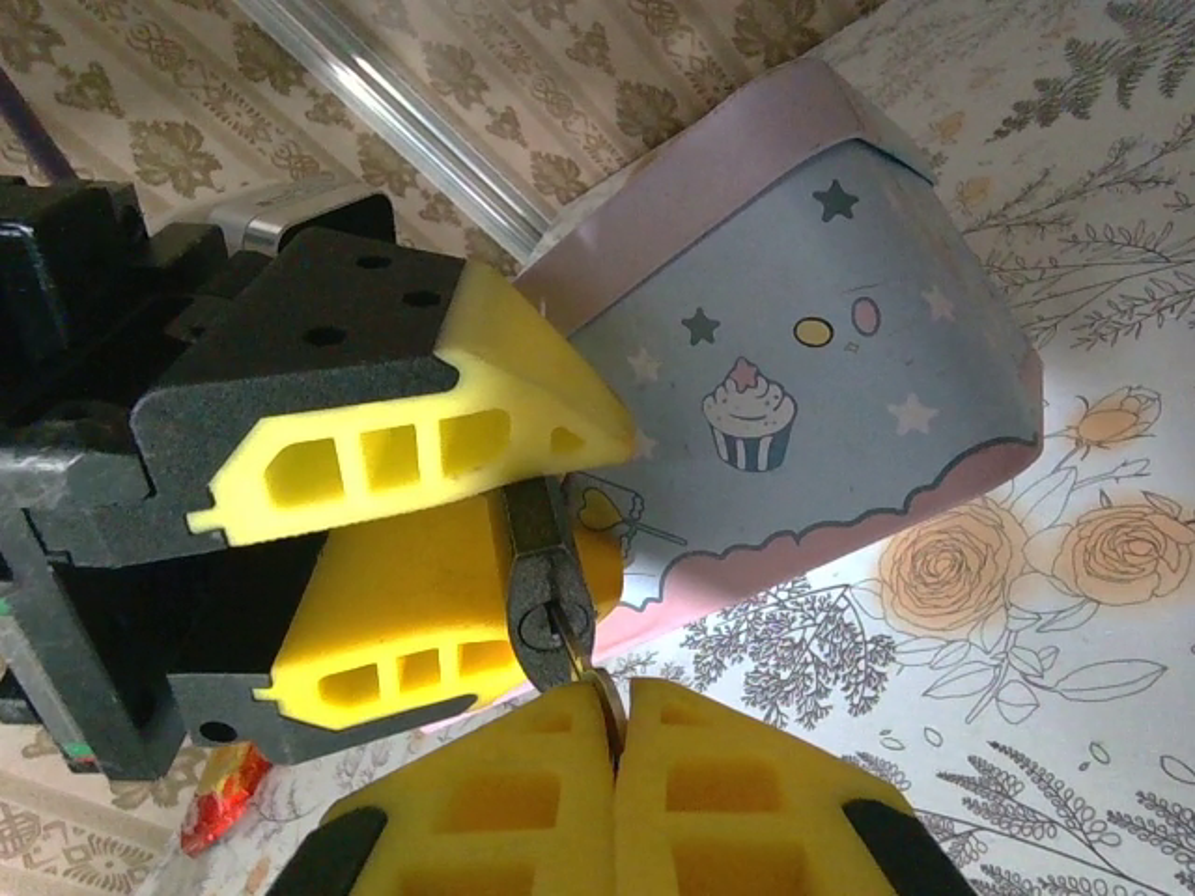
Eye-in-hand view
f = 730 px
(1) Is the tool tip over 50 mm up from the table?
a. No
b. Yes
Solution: b
